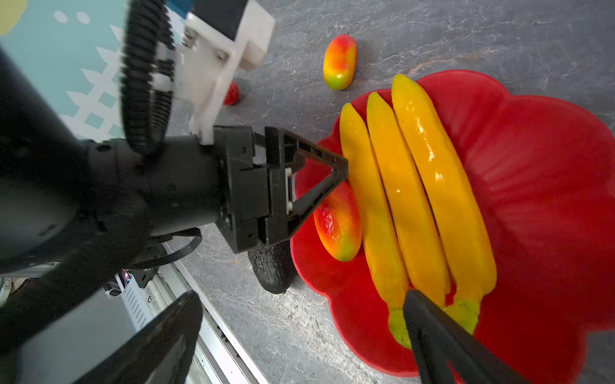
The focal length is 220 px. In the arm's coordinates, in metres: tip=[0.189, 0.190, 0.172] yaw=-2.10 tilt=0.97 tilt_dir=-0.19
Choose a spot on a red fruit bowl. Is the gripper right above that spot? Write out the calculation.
Red fruit bowl: at (535, 148)
Where the gripper would land: (362, 296)
Gap right in the picture ≈ 0.155 m
Gap up in the picture ≈ 0.105 m
Picture right, in the arm's axes = (cos(yaw), sin(yaw)) = (cos(-2.10), sin(-2.10)) = (-0.505, -0.863)
Picture up, in the arm's axes = (-sin(yaw), cos(yaw)) = (0.863, -0.505)
Move = gap right × picture right + gap up × picture up = 0.155 × (-0.505, -0.863) + 0.105 × (0.863, -0.505) = (0.012, -0.187) m
New position = tip + move = (0.189, 0.190) + (0.012, -0.187) = (0.201, 0.003) m
Distance to move = √(0.012² + (-0.187)²) = 0.187 m
Lined up (within 0.02 m)? 0.187 ≥ 0.02, so no
